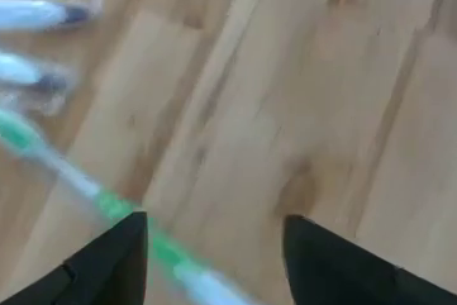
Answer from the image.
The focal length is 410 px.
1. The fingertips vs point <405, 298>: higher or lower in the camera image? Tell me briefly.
In the camera image, the fingertips appear higher than point <405, 298>.
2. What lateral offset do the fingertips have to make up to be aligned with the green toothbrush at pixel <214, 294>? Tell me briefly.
About 7 mm right.
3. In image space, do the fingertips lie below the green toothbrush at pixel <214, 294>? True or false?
False.
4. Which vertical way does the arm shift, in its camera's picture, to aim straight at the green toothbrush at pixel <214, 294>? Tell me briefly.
Direction: down.
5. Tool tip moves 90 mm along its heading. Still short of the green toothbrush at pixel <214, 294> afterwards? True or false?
False.
